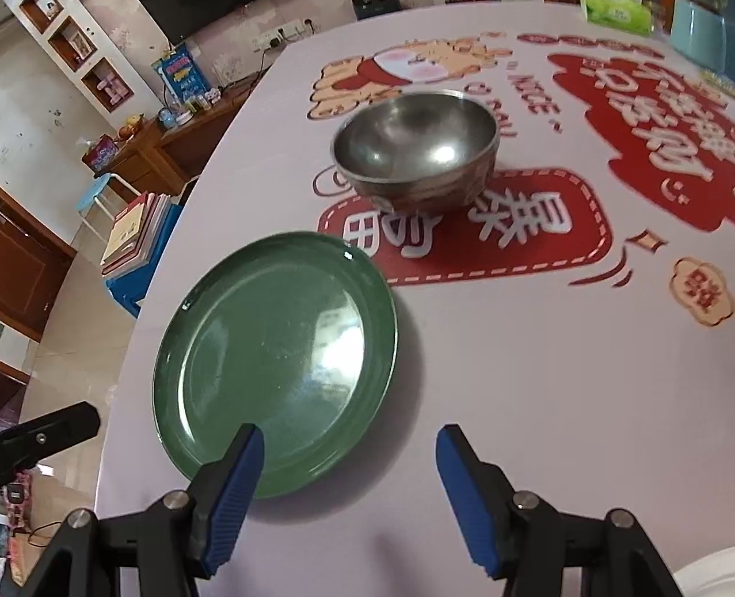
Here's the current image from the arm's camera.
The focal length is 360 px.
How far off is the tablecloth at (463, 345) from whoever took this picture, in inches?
About 7.3in.

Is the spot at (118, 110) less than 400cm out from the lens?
Yes.

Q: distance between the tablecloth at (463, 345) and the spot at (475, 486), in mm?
Roughly 111mm.

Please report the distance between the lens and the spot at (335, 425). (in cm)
It's 17.3cm away.

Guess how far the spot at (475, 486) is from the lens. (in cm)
Close to 7.9cm.

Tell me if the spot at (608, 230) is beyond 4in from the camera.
Yes.

